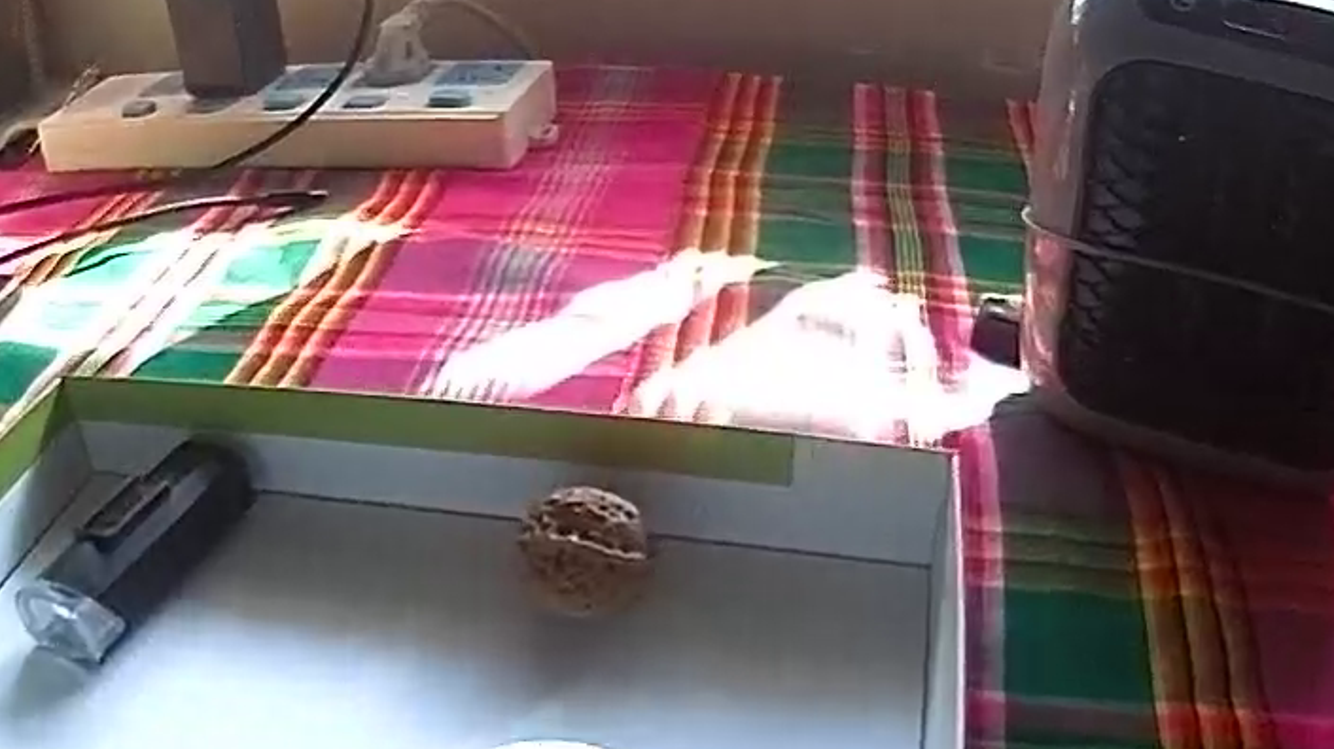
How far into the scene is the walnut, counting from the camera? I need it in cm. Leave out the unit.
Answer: 25
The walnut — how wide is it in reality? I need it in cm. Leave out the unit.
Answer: 3
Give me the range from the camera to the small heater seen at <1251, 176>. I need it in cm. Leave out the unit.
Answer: 23
